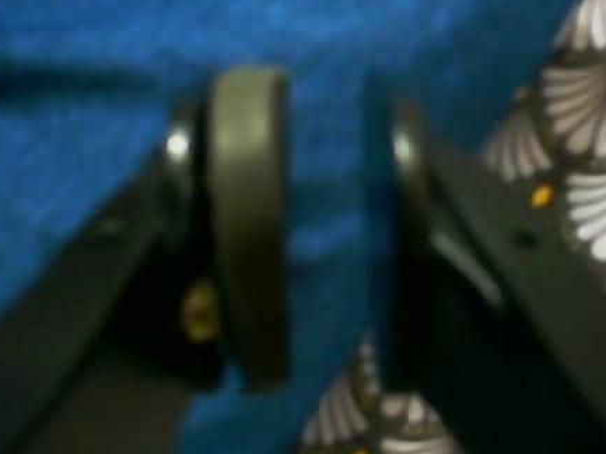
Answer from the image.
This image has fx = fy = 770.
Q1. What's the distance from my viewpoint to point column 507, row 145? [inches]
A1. Approx. 7.3 inches

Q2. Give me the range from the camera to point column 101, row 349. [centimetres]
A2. Approx. 7.2 centimetres

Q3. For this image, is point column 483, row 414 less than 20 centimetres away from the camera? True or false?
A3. True

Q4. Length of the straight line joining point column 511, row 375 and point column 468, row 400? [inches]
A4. Approx. 0.5 inches

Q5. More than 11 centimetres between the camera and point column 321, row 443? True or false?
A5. True

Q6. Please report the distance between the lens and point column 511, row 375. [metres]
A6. Approx. 0.075 metres

